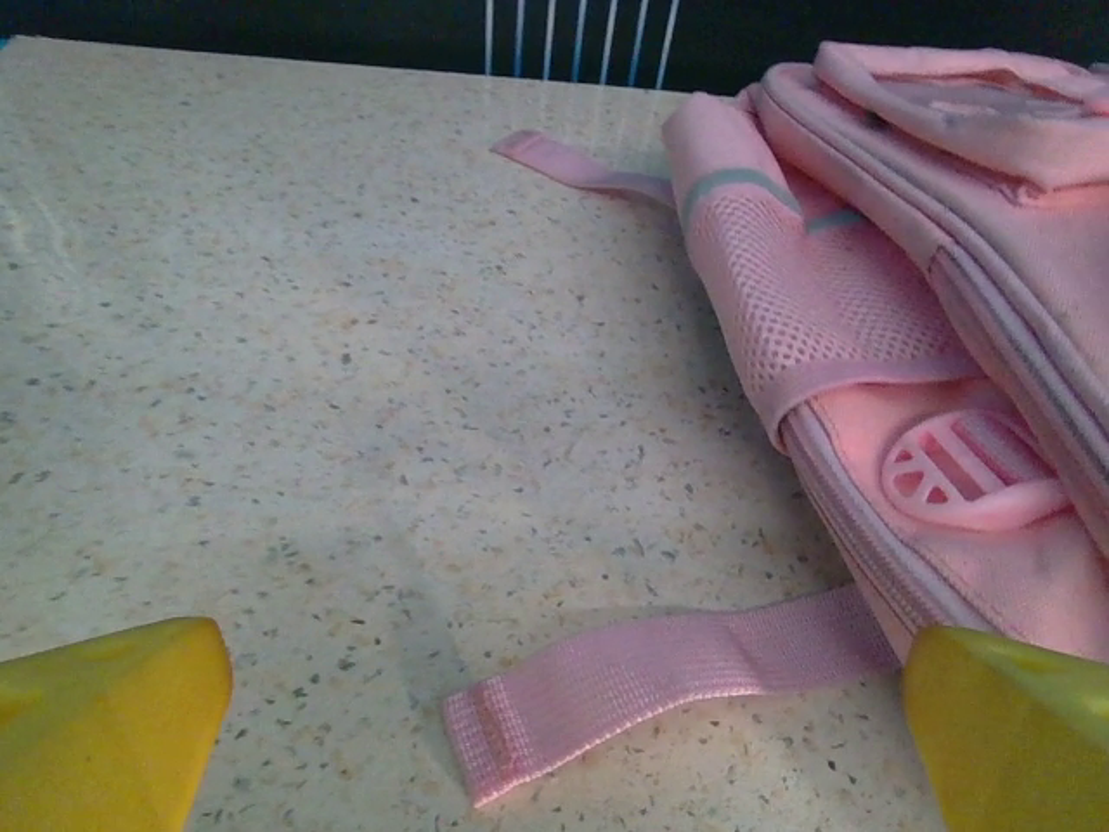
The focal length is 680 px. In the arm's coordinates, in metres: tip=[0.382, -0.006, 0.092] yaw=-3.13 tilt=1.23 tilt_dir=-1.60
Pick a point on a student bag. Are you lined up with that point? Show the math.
Student bag: pixel (971, 345)
Going straight down, the gripper lands at: (522, 808)
Error right in the image ≈ 0.109 m
Error up in the image ≈ 0.097 m
Image right, in the arm's axes = (cos(yaw), sin(yaw)) = (cos(-3.13), sin(-3.13)) = (-1.000, -0.012)
Image up, in the arm's axes = (-sin(yaw), cos(yaw)) = (0.012, -1.000)
Move = error right * image right + error up * image up = 0.109 * (-1.000, -0.012) + 0.097 * (0.012, -1.000) = (-0.108, -0.098) m
Target = tip + move = (0.382, -0.006) + (-0.108, -0.098) = (0.274, -0.104) m
Distance to move = sqrt((-0.108)^2 + (-0.098)^2) = 0.146 m
Lined up (within 0.02 m)? 0.146 >= 0.02, so no
